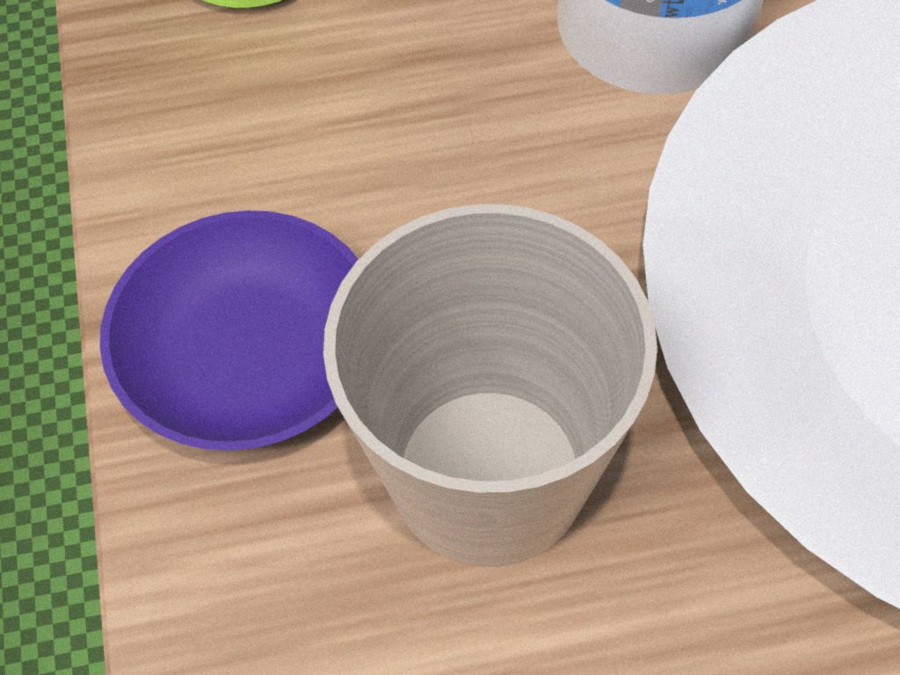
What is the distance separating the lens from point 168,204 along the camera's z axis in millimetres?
479

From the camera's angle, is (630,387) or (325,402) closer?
(630,387)

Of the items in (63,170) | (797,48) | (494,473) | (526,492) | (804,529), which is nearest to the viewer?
(526,492)

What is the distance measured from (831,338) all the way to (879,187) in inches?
2.59

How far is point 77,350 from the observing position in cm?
122.1

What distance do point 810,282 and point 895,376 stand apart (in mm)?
42

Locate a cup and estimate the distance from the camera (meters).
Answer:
(489, 373), 0.425 meters

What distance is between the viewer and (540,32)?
0.516 metres

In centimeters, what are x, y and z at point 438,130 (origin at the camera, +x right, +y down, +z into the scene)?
(-0.4, -7.6, 49.3)

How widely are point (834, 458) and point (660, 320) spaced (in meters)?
0.067

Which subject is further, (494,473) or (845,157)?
(845,157)

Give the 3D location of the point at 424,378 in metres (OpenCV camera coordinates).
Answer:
(-0.008, 0.013, 0.415)

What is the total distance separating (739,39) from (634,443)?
0.161m

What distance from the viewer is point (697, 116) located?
46.5 cm

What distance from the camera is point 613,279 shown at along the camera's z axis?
363mm

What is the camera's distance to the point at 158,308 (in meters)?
0.448

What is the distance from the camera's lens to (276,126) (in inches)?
19.51

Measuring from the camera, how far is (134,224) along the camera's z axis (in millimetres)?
475
